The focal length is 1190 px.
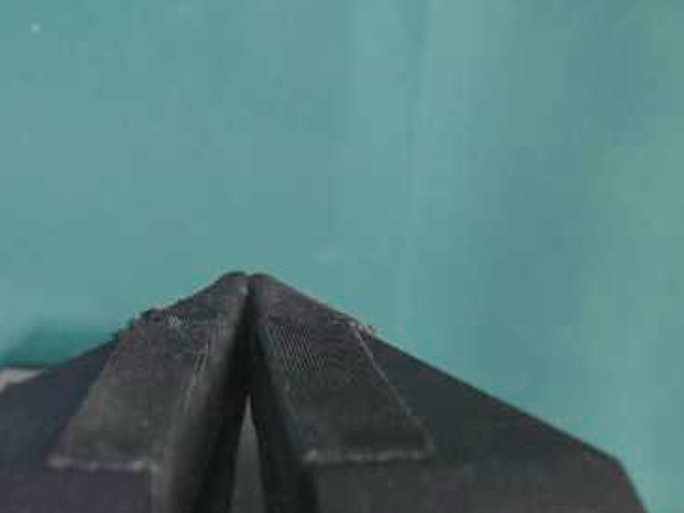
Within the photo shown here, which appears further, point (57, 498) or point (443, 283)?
point (443, 283)

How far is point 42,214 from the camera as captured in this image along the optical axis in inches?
15.68

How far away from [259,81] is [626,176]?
133 mm

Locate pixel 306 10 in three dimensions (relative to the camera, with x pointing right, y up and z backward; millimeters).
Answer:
(-12, 83, -401)

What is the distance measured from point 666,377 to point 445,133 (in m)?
0.121

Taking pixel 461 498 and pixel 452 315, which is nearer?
pixel 461 498

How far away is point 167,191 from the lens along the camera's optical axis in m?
0.404

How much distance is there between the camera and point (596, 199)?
1.401 ft

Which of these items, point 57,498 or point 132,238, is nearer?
point 57,498

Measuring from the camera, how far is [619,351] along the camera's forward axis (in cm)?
43.8

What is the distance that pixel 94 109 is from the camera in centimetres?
39.5

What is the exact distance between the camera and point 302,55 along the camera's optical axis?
40.3 centimetres

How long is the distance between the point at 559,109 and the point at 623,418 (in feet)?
0.377

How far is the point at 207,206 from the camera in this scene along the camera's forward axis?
0.406 meters

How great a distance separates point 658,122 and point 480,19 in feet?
0.240

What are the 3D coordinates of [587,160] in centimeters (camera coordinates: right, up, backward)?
(8.5, 3.4, -42.4)

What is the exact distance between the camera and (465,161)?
418mm

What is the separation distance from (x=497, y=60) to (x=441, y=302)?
0.086 meters

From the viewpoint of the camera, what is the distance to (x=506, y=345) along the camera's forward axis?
1.414ft

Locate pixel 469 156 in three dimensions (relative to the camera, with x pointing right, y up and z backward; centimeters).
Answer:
(4.4, 3.5, -41.8)
